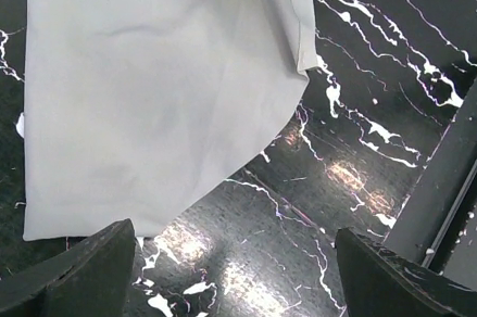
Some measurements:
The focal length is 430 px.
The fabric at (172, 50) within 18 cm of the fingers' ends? Yes.
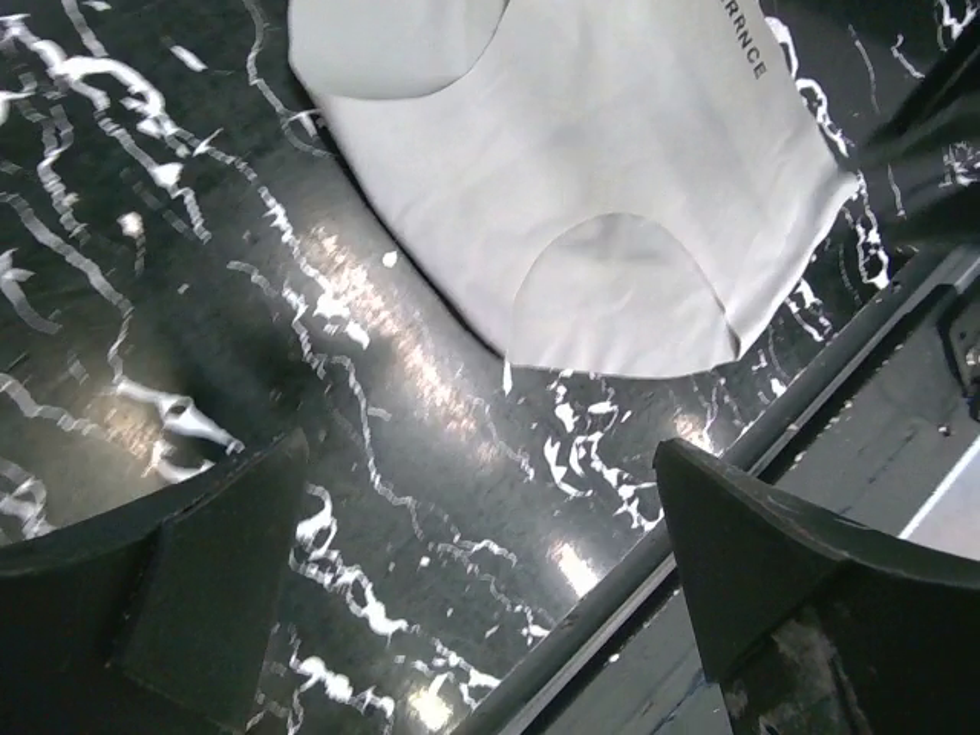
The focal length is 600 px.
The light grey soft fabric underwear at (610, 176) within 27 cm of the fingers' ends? Yes.
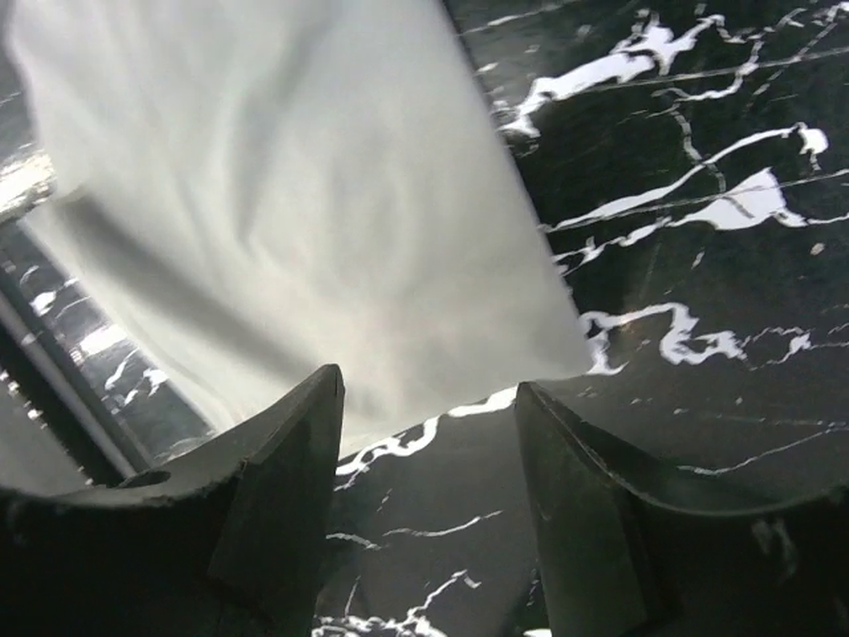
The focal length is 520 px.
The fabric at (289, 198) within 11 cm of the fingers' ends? Yes.
